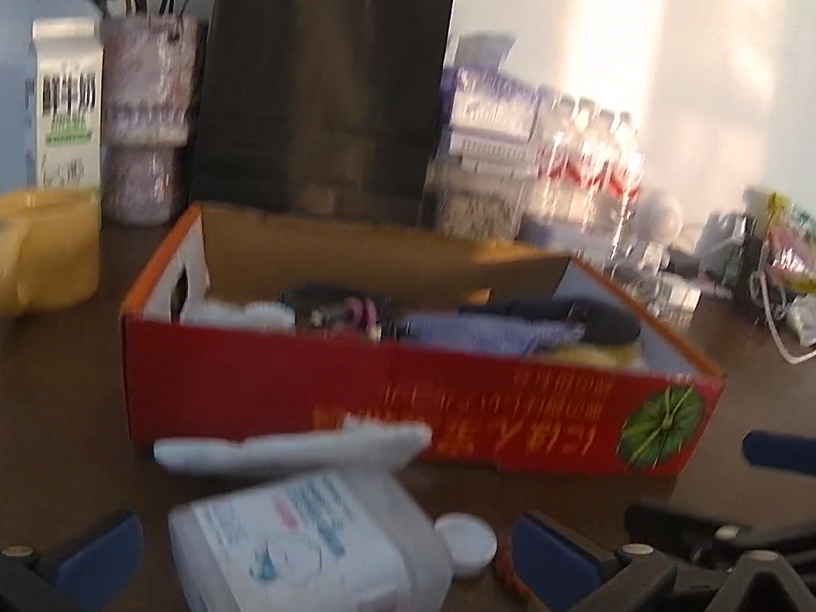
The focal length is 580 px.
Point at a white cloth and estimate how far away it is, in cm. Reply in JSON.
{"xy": [294, 450], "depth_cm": 21.0}
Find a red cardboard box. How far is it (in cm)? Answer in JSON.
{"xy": [410, 392], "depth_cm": 26.5}
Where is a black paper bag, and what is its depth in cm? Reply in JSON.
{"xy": [325, 89], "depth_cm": 57.0}
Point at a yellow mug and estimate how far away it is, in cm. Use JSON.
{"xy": [42, 252], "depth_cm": 38.0}
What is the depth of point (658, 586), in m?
0.08
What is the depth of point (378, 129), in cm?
58.7
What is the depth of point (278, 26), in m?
0.54
